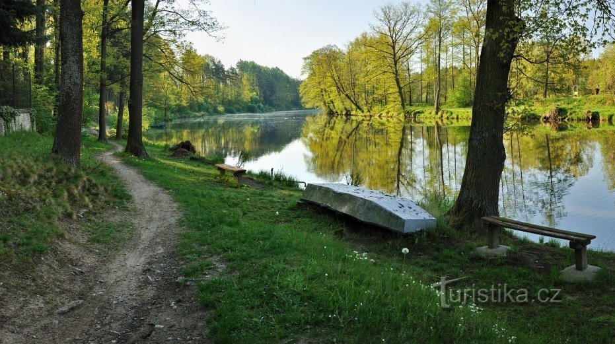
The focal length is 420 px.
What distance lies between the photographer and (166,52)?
21.8 meters

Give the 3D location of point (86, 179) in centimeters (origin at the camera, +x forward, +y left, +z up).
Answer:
(946, 495, -18)

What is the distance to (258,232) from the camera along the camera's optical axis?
7.49 metres

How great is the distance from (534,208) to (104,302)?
11.5 metres

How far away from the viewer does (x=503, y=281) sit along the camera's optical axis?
256 inches

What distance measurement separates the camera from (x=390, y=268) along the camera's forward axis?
21.6ft

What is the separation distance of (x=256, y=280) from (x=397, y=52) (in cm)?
4943

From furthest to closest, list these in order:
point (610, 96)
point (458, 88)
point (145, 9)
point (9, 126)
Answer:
point (458, 88), point (610, 96), point (145, 9), point (9, 126)

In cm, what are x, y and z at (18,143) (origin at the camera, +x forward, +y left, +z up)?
(1159, 791, 78)

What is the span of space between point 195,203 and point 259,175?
22.9 feet

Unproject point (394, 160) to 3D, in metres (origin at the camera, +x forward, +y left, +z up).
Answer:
(21.84, -4.51, 0.58)

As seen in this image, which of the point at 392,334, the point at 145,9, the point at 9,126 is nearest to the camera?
the point at 392,334

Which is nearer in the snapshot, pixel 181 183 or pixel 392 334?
pixel 392 334

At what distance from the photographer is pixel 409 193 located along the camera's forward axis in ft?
48.6

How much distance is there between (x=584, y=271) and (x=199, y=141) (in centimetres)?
3170

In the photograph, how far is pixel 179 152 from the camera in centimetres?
2000

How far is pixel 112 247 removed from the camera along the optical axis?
6.94m

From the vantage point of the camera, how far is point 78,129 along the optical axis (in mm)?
10219

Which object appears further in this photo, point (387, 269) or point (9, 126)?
point (9, 126)

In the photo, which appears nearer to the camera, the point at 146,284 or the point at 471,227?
the point at 146,284

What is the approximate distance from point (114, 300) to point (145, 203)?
4.98m

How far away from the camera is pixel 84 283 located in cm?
560

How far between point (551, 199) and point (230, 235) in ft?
34.9
